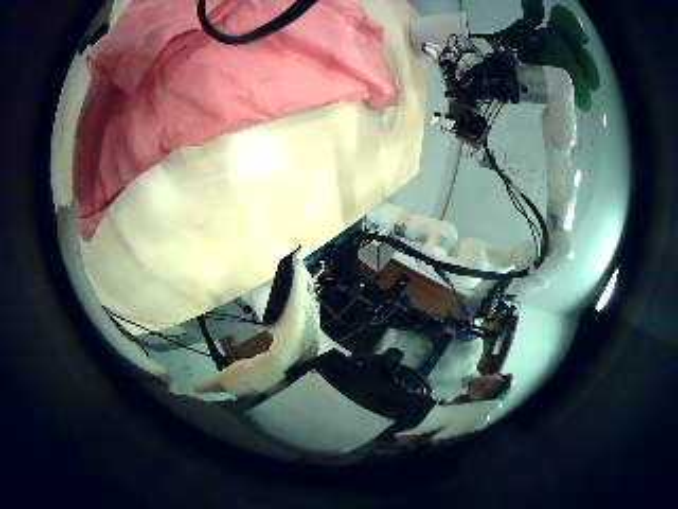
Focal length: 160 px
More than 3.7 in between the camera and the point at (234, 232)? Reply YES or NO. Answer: YES
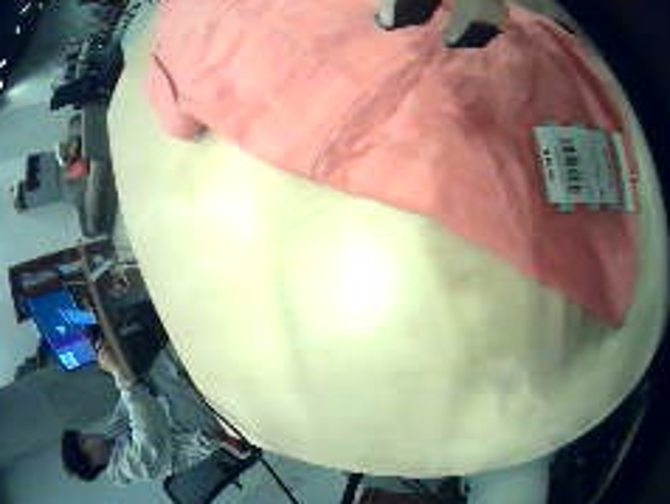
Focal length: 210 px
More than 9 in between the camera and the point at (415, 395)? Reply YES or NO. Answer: NO
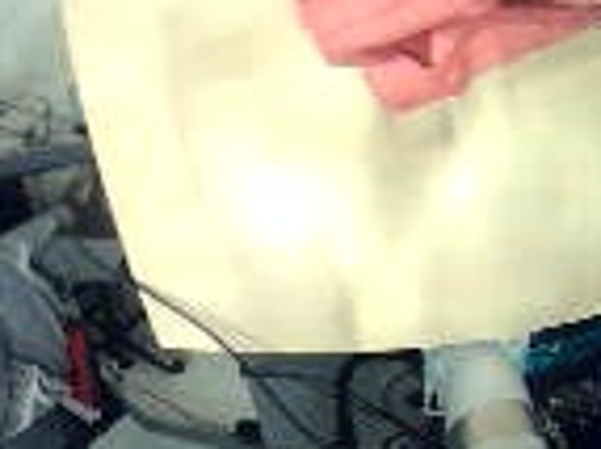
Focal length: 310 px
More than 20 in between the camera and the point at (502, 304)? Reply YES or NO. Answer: NO
